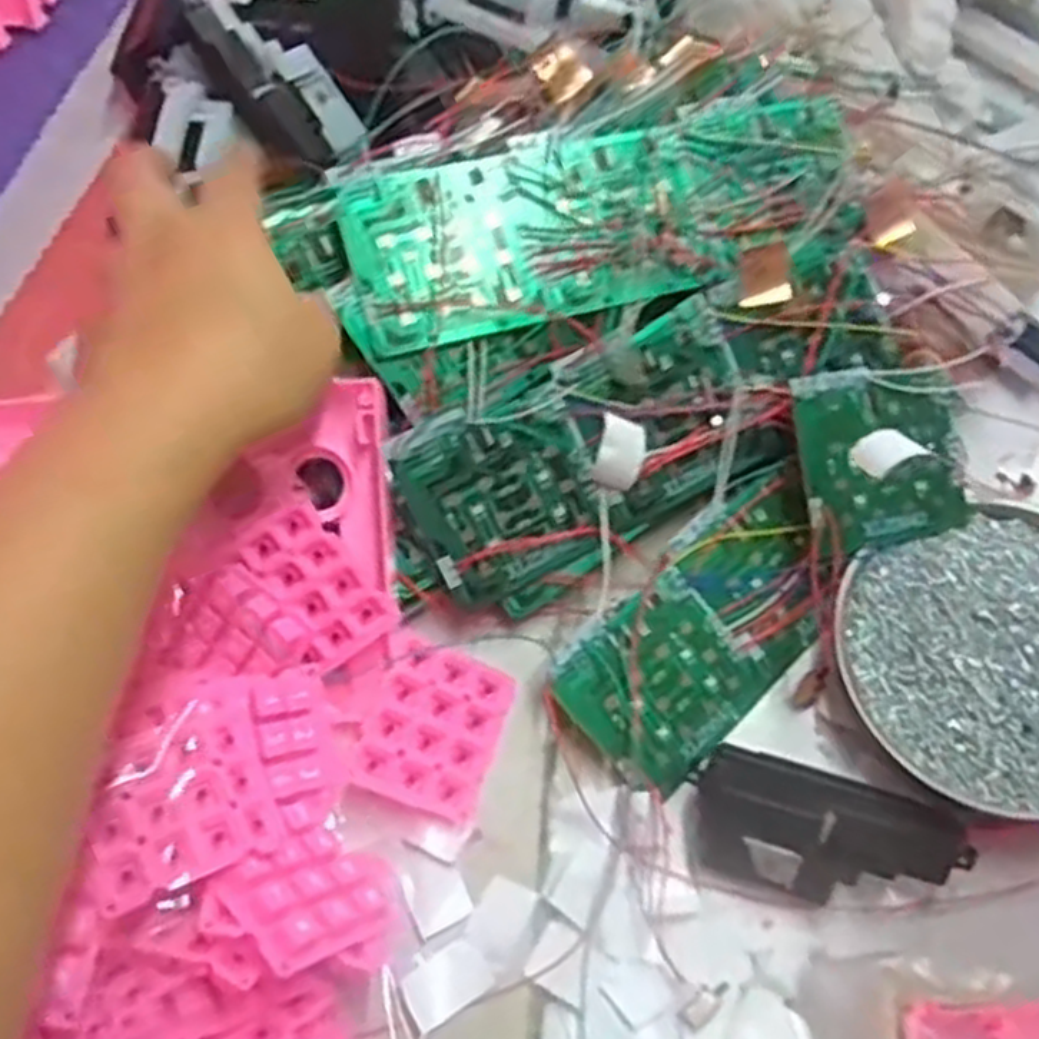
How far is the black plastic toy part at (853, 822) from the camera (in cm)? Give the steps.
Edges: (696, 782), (973, 866)
Actual size ≈ 10.8 cm
Size in pixels = sqrt((973 - 696)^2 + (866 - 782)^2) = 289 px
Focal length ≈ 1050 px
Distance from the camera = focal length * actual size / size in pixels = 1050 * 10.8 / 289 = 39.2 cm
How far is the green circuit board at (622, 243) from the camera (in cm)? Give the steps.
Edges: (350, 269), (847, 158)
Actual size ≈ 20.9 cm
Size in pixels = sqrt((847 - 350)^2 + (269 - 158)^2) = 509 px
Distance from the camera = focal length * actual size / size in pixels = 1050 * 20.9 / 509 = 43.1 cm
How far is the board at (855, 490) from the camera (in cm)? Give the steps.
Edges: (862, 369), (898, 543)
Actual size ≈ 7.4 cm
Size in pixels = sqrt((898 - 862)^2 + (543 - 369)^2) = 178 px
Distance from the camera = focal length * actual size / size in pixels = 1050 * 7.4 / 178 = 43.7 cm
